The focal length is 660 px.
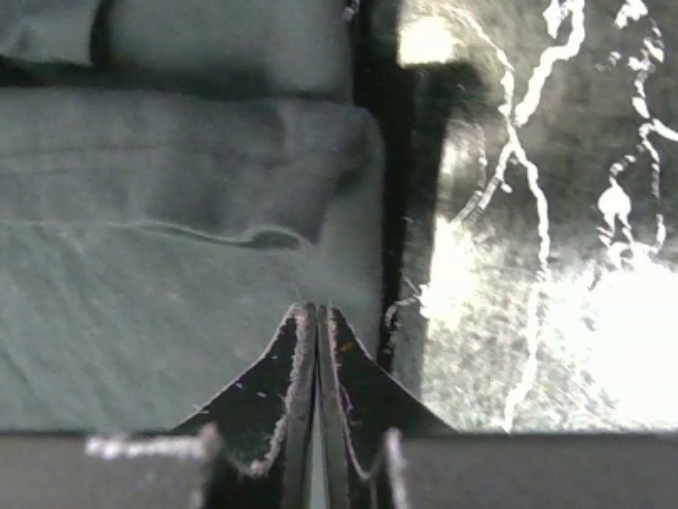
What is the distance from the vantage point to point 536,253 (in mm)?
163

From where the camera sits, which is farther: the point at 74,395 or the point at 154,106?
the point at 74,395

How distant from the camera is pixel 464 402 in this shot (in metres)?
0.192

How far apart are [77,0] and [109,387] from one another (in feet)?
0.436

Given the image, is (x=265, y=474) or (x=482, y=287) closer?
(x=265, y=474)

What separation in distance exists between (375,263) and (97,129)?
81 mm

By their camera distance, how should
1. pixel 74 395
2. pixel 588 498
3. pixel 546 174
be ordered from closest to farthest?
pixel 588 498 < pixel 546 174 < pixel 74 395

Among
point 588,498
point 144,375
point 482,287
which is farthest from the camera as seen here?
point 144,375

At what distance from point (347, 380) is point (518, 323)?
0.290ft

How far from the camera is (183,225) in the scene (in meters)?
0.156

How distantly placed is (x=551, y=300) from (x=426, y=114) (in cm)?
5.6

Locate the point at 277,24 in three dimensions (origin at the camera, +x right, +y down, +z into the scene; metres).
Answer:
(-0.015, -0.055, 0.155)

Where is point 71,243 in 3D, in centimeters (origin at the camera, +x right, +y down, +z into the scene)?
(-8.9, -0.4, 21.6)

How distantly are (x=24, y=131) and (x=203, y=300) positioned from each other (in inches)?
2.76

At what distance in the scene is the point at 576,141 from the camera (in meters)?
0.147

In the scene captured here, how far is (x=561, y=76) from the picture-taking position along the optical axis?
14.3 centimetres

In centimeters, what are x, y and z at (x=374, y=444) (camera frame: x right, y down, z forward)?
(0.4, 2.1, 7.5)

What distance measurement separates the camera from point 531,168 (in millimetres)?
154

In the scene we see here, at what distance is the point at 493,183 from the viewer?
0.161 m

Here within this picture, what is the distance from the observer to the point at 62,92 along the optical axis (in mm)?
178

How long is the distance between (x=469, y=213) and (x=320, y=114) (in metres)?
0.047

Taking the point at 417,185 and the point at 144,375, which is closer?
the point at 417,185

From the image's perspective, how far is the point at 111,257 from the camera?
20.9cm
